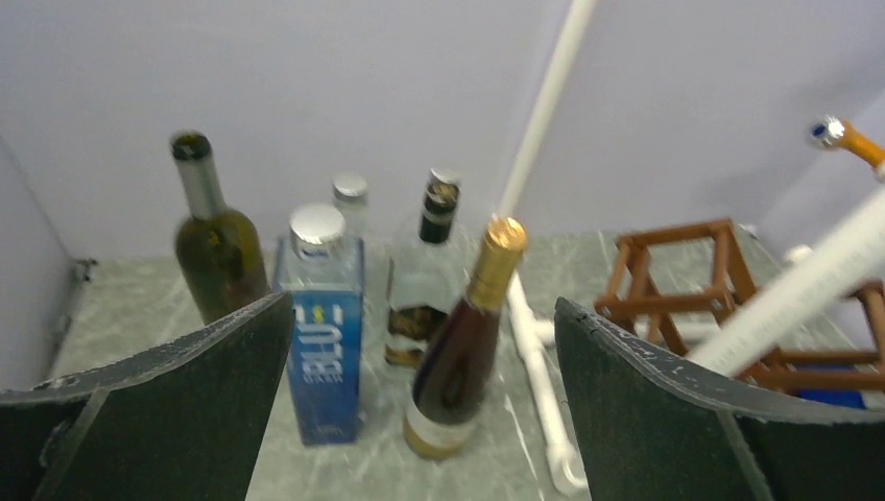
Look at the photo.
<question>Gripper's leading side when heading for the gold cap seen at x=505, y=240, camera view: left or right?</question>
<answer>right</answer>
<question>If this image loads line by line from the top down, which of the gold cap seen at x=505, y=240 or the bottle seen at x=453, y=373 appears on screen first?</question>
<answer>the gold cap</answer>
